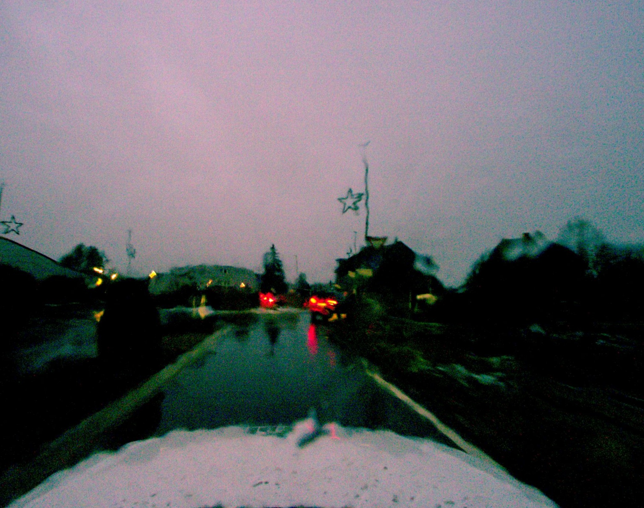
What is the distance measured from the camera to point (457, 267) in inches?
1209

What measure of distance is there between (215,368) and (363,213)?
1008 cm

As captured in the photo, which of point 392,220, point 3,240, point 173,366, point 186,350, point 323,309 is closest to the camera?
point 173,366

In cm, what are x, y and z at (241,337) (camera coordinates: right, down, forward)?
(-556, 567, 2376)

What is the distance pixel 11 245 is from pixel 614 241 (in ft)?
156

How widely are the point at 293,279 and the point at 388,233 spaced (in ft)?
163

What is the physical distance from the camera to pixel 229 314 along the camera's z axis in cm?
2346

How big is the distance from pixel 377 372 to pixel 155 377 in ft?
13.5

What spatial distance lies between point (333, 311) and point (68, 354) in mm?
16354

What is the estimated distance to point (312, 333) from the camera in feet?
69.1

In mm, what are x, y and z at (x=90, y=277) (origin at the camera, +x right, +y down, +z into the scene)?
(-32458, 3084, 46117)

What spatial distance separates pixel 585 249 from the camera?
71.9 ft

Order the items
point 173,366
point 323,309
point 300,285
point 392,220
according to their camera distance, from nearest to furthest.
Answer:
point 173,366 → point 392,220 → point 323,309 → point 300,285

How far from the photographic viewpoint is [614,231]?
21.1 meters

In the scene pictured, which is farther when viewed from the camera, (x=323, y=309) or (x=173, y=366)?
(x=323, y=309)

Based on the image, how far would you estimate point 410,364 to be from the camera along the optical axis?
757cm

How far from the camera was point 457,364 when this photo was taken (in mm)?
8061

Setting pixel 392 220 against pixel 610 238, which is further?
pixel 610 238

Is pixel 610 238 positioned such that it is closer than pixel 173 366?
No

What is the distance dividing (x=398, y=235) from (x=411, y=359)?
7.90 metres

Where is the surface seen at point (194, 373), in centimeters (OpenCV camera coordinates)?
(-243, 225, 641)

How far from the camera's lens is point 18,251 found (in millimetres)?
32813

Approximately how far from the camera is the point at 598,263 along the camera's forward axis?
837 inches
